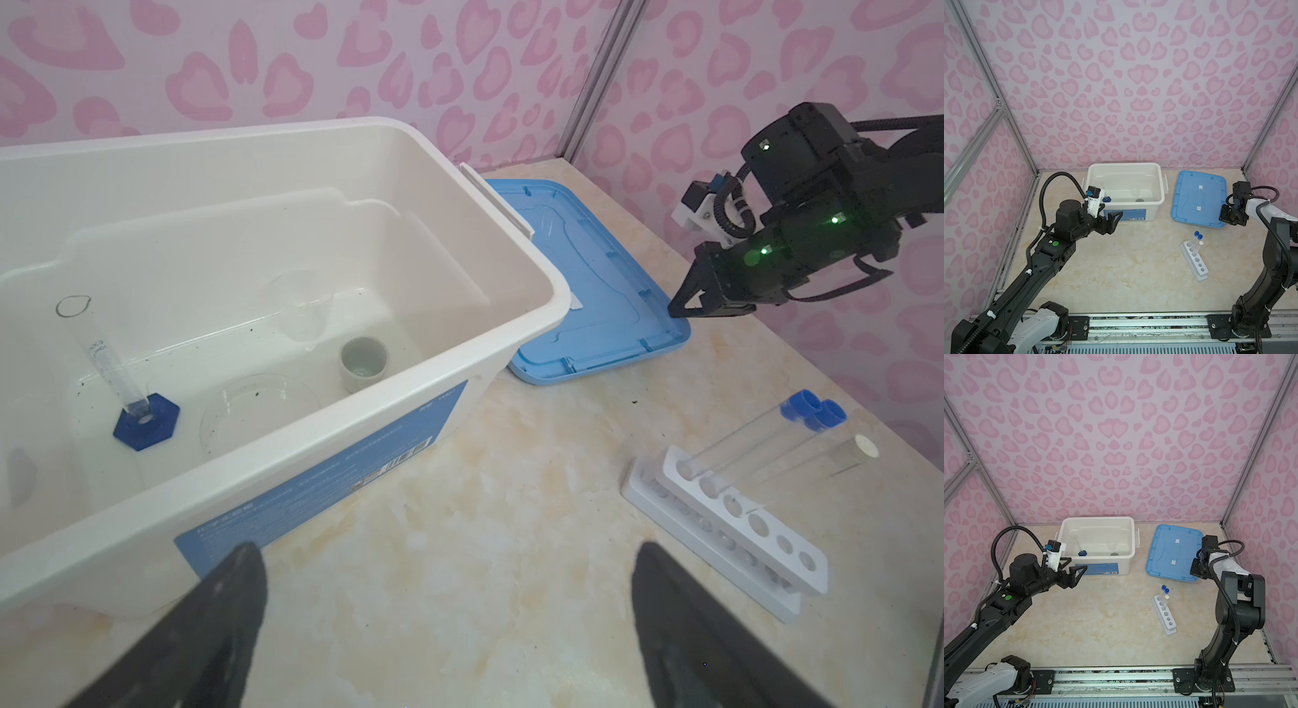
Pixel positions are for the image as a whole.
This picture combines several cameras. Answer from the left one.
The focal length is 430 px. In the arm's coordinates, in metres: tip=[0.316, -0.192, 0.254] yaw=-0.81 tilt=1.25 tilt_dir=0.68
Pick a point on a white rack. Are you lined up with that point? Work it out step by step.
White rack: pixel (728, 536)
Spot straight below the gripper: (343, 702)
Offset right in the image ≈ 0.320 m
Offset up in the image ≈ 0.108 m
Image right, in the arm's axes = (cos(yaw), sin(yaw)) = (cos(-0.81), sin(-0.81)) = (0.689, -0.724)
Image up, in the arm's axes = (-sin(yaw), cos(yaw)) = (0.724, 0.689)
Move = offset right · image right + offset up · image up = 0.320 · (0.689, -0.724) + 0.108 · (0.724, 0.689) = (0.299, -0.157) m
New position = tip + move = (0.316, -0.192) + (0.299, -0.157) = (0.615, -0.349) m
Length of the move = √(0.299² + (-0.157)²) = 0.338 m
Lined up (within 0.02 m)? 0.338 ≥ 0.02, so no
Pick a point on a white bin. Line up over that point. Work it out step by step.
White bin: pixel (214, 144)
Spot straight below the gripper: (343, 702)
Offset right in the image ≈ -0.143 m
Offset up in the image ≈ 0.265 m
Image right, in the arm's axes = (cos(yaw), sin(yaw)) = (cos(-0.81), sin(-0.81)) = (0.689, -0.724)
Image up, in the arm's axes = (-sin(yaw), cos(yaw)) = (0.724, 0.689)
Move = offset right · image right + offset up · image up = -0.143 · (0.689, -0.724) + 0.265 · (0.724, 0.689) = (0.093, 0.286) m
New position = tip + move = (0.316, -0.192) + (0.093, 0.286) = (0.409, 0.094) m
Length of the move = √(0.093² + 0.286²) = 0.301 m
Lined up before moving (within 0.02 m)? 0.301 ≥ 0.02, so no
